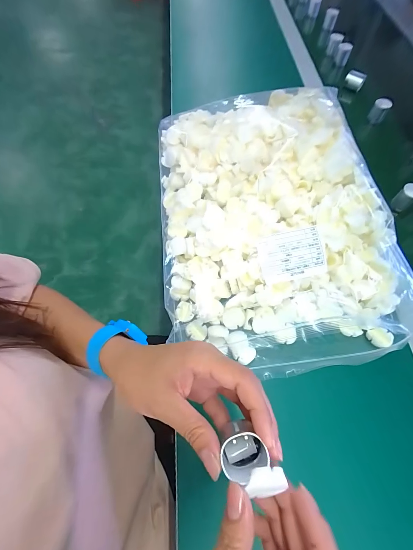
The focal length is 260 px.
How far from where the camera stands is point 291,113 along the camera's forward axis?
0.394 meters

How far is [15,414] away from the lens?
175 millimetres

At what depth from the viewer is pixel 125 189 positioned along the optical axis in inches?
60.60

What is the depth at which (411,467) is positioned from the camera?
0.336m

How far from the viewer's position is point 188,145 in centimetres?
42.9

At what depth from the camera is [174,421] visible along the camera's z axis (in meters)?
0.182

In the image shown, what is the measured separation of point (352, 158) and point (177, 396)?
1.190 feet

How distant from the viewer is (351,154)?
352mm

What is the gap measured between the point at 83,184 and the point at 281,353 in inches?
62.79

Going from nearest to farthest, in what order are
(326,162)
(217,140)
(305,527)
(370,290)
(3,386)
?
1. (305,527)
2. (3,386)
3. (370,290)
4. (326,162)
5. (217,140)

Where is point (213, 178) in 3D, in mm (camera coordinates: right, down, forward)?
(11, -149, 407)

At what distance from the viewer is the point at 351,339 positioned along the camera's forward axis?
1.087ft

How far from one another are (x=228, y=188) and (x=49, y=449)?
359 millimetres

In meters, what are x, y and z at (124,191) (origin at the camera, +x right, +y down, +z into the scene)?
(-0.470, -0.479, 1.519)

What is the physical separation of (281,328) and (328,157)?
24.0cm

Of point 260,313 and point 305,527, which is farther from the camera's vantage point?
point 260,313

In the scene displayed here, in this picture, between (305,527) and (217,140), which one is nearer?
(305,527)

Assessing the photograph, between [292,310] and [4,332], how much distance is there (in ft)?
0.958

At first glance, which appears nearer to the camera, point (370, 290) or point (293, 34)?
point (370, 290)

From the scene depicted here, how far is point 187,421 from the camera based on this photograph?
0.180 meters

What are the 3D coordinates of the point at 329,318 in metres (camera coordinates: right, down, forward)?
(0.158, 0.056, 0.338)

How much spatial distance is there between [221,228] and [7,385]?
0.268m

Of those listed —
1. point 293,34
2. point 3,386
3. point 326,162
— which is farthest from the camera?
point 293,34
